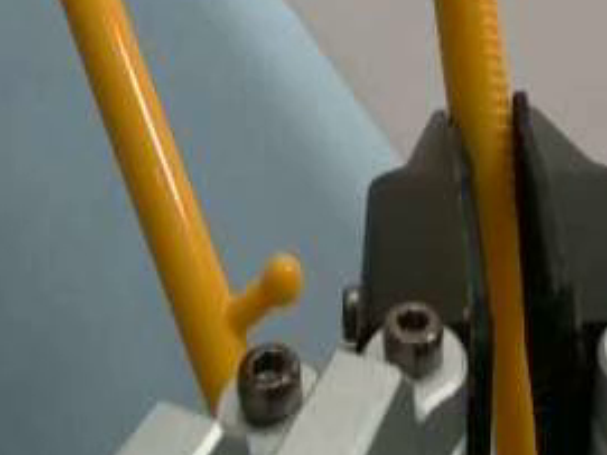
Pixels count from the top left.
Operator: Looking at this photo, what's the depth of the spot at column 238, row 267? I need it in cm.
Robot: It's about 58.1 cm away.
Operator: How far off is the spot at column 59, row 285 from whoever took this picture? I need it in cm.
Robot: The depth is 60.1 cm.
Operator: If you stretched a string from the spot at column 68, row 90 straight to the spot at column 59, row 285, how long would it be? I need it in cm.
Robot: roughly 11.5 cm
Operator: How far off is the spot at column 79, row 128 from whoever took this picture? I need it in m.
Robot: About 0.601 m from the camera.
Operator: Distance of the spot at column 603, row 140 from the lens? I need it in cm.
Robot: The depth is 60.1 cm.
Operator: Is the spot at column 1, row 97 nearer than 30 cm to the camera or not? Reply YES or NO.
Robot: NO
